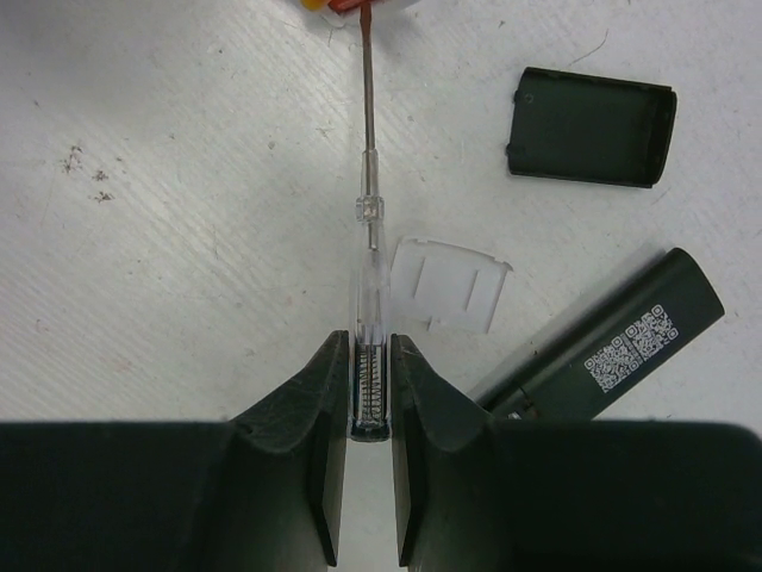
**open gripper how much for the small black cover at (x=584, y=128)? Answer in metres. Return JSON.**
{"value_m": 0.039}

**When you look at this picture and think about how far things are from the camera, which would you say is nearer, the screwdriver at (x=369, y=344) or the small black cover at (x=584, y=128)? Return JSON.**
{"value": "screwdriver"}

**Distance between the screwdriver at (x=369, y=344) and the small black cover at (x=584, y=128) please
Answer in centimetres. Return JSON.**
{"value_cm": 12.7}

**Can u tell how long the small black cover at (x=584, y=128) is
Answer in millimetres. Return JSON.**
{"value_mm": 62}

